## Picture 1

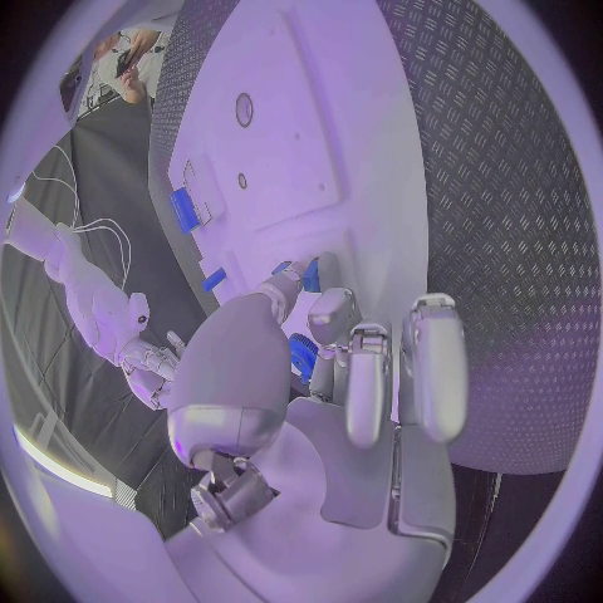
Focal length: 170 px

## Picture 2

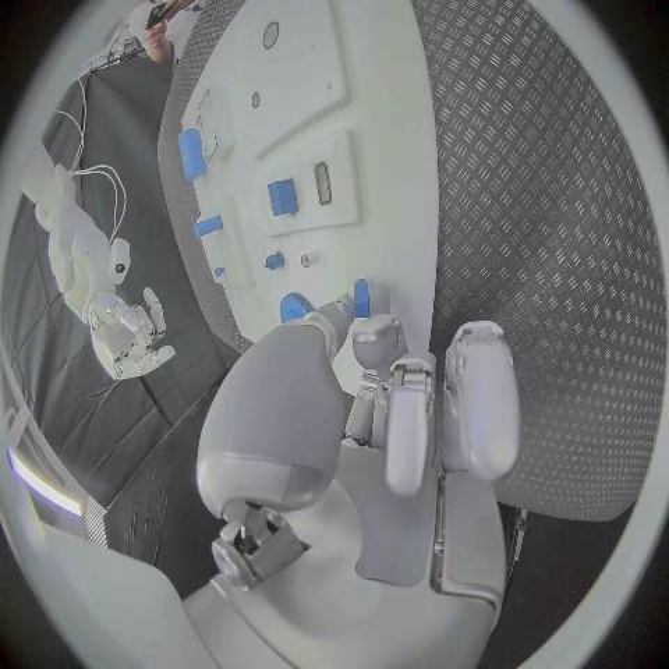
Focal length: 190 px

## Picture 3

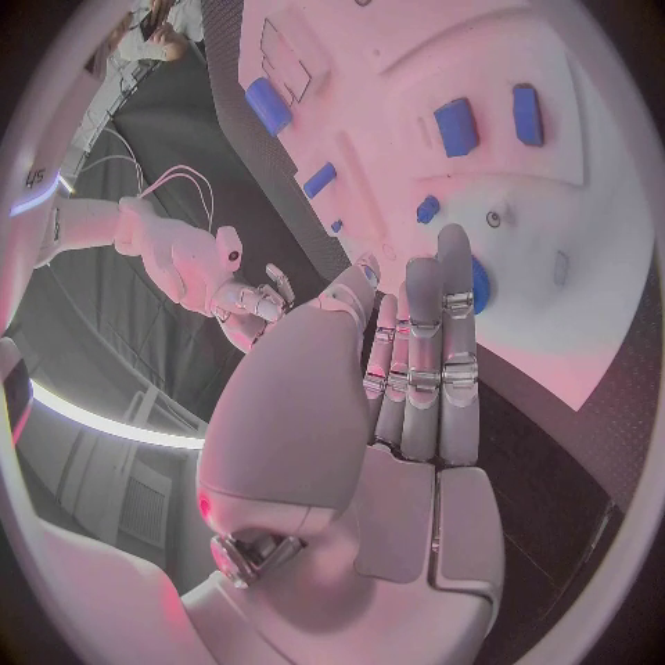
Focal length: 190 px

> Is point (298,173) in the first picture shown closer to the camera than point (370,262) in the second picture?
yes
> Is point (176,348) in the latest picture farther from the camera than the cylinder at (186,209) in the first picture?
yes
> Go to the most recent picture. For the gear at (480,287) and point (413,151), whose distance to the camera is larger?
gear at (480,287)
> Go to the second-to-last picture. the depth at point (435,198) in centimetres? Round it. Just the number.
9
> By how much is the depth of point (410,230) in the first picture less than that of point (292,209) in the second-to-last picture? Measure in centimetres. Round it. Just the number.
5
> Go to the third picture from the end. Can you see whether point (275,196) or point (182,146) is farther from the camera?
point (182,146)
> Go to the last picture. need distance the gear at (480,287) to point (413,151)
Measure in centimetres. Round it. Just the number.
10
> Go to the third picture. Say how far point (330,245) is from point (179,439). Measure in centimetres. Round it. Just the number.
188
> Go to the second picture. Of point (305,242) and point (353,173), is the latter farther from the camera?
no
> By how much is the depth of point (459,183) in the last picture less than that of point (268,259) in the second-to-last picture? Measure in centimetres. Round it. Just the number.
9
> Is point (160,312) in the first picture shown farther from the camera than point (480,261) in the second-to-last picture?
yes
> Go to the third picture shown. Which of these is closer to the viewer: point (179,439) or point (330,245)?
point (330,245)
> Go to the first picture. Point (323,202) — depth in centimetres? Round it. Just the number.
10
